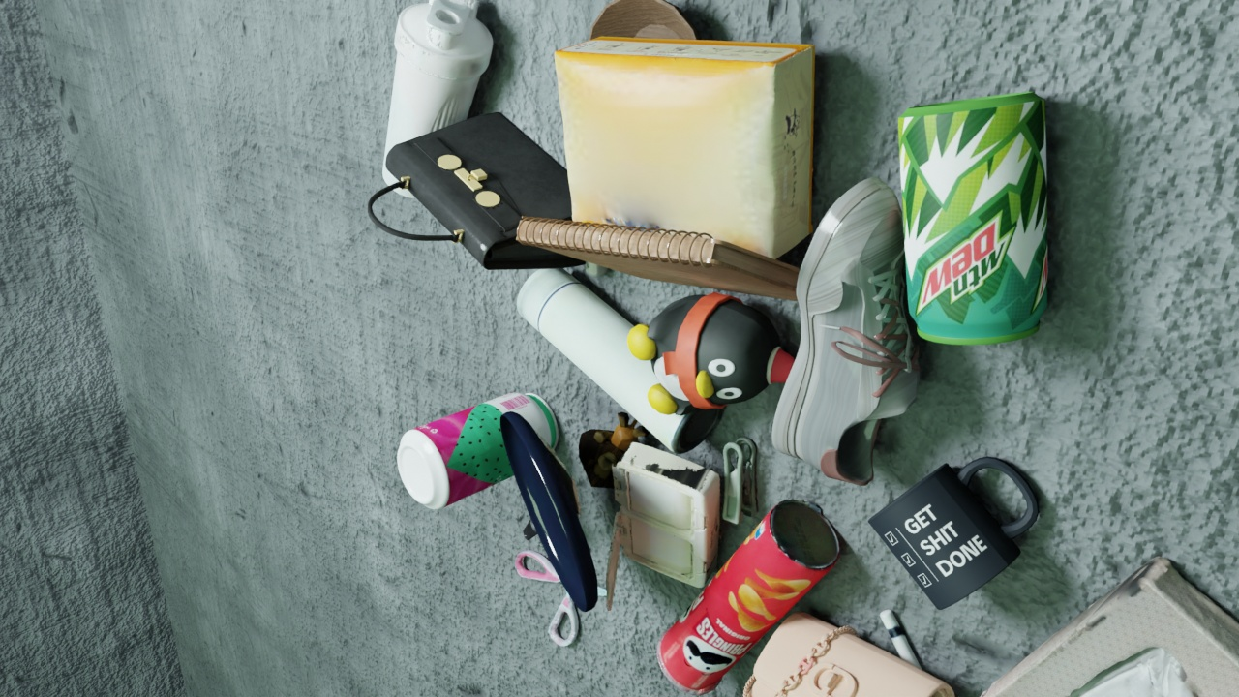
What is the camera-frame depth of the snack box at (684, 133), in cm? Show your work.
Edge pixels: (563, 143), (813, 143)
Actual span parallel to the image plane ≈ 19.3 cm
Span in pixels = 813 - 563 = 250 px
Focal length ≈ 890 px
Distance from the camera = focal length × actual span / span in pixels = 890 × 19.3 / 250 = 68.7 cm
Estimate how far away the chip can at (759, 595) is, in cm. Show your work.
Edge pixels: (824, 514), (666, 676)
Actual span parallel to the image plane ≈ 20.5 cm
Span in pixels = √((824 - 666)² + (676 - 514)²) = 226 px
Distance from the camera = focal length × actual span / span in pixels = 890 × 20.5 / 226 = 80.7 cm
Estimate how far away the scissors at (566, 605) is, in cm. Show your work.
Edge pixels: (526, 549), (573, 644)
Actual span parallel to the image plane ≈ 12.7 cm
Span in pixels = √((573 - 526)² + (644 - 549)²) = 106 px
Distance from the camera = focal length × actual span / span in pixels = 890 × 12.7 / 106 = 106.6 cm
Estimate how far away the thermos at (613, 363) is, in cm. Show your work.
Edge pixels: (528, 277), (707, 439)
Actual span parallel to the image plane ≈ 23.0 cm
Span in pixels = √((707 - 528)² + (439 - 277)²) = 241 px
Distance from the camera = focal length × actual span / span in pixels = 890 × 23.0 / 241 = 84.9 cm
